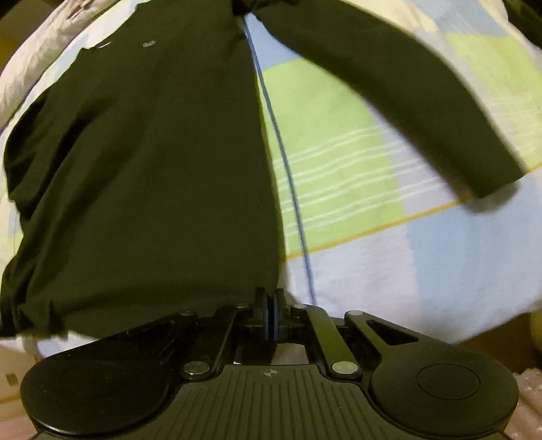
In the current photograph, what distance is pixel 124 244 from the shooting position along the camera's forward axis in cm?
17.3

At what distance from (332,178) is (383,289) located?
0.09 m

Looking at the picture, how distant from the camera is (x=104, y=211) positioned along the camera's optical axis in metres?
0.18

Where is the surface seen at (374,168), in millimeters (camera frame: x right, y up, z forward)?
(81, 51, 171)

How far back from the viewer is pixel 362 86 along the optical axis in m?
0.17

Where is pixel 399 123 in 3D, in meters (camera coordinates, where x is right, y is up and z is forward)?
(0.106, 0.090, 0.166)

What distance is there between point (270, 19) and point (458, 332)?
33.8 cm

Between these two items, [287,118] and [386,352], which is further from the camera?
[287,118]

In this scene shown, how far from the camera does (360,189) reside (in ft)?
0.57

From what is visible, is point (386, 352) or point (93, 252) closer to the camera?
point (386, 352)

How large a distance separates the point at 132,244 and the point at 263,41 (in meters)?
0.23

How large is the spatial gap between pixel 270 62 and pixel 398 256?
0.669 ft

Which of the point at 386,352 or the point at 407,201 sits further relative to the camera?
the point at 407,201

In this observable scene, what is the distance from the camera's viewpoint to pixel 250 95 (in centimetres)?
18.8

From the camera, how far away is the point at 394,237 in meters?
0.16

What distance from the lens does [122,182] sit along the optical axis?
182 millimetres

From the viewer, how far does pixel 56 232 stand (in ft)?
0.59

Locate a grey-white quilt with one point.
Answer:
(34, 61)

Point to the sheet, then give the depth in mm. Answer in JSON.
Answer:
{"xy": [338, 152], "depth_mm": 179}
